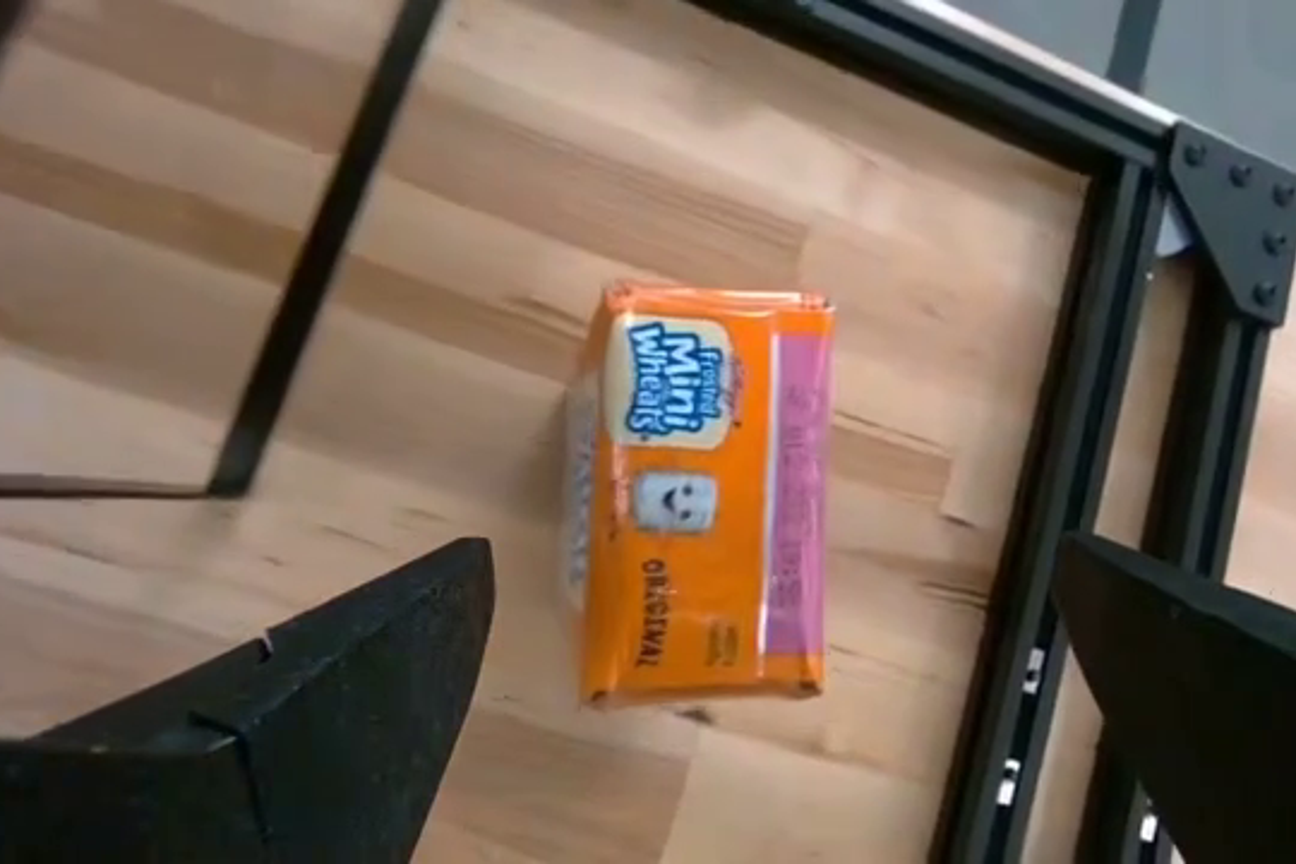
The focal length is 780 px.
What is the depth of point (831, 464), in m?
0.265
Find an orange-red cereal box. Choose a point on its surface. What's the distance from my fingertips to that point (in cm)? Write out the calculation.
Where the fingertips would meet: pixel (784, 564), depth ~ 10.9 cm
Orange-red cereal box: pixel (699, 404), depth ~ 13.2 cm
Ahead = object depth - fingertip depth = 13.2 - 10.9 = 2.3 cm
Right of the fingertips ~ -1.2 cm
Down from the fingertips ~ -2.3 cm
Total distance = sqrt(ahead**2 + right**2 + down**2) = sqrt(2.3**2 + (-1.2)**2 + (-2.3)**2) = 3.5 cm
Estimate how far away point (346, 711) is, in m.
0.072
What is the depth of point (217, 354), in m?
0.227
